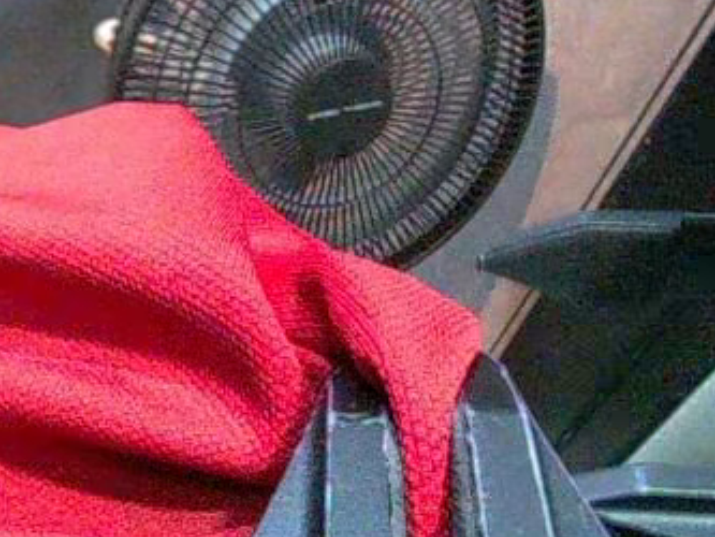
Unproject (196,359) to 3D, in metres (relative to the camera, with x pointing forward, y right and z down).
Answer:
(0.100, -0.018, 0.010)

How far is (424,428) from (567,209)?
0.672m

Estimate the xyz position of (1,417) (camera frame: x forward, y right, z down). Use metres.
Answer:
(0.104, -0.043, 0.018)

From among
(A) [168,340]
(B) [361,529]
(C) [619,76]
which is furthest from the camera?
(C) [619,76]

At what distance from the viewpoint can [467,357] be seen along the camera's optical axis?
9.5cm

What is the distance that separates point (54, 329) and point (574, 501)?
6.5 centimetres

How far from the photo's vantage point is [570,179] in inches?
28.57

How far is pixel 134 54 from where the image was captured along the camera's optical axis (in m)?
0.509

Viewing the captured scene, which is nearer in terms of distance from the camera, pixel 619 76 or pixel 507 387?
pixel 507 387

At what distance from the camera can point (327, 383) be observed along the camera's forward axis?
9.4 centimetres

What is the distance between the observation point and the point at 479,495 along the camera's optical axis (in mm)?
78

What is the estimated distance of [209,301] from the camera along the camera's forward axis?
9.6 centimetres

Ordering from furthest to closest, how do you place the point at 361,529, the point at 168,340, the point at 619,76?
the point at 619,76, the point at 168,340, the point at 361,529

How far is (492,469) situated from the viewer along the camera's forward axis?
81 mm

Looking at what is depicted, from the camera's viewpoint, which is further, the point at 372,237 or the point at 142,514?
the point at 372,237

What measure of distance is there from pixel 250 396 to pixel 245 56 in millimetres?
472

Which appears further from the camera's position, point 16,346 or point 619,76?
point 619,76

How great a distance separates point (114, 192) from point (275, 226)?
0.023 meters

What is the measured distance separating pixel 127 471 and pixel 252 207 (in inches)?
1.66

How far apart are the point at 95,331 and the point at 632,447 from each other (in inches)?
26.98

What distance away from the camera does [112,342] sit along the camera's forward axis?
4.09 inches

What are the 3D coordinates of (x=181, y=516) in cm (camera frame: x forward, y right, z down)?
(10.3, -2.1, 2.9)

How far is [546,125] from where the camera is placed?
0.735m
